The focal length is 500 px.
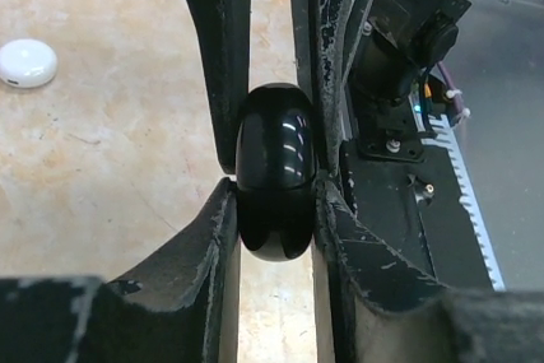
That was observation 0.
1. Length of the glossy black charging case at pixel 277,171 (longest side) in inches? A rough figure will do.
~2 inches
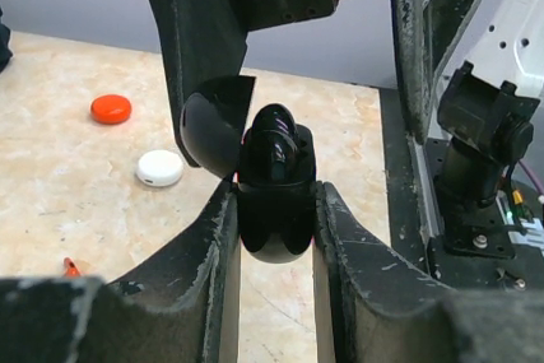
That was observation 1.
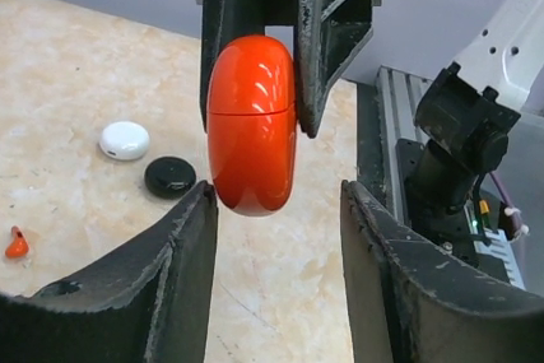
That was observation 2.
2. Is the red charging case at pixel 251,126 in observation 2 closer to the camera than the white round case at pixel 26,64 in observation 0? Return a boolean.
True
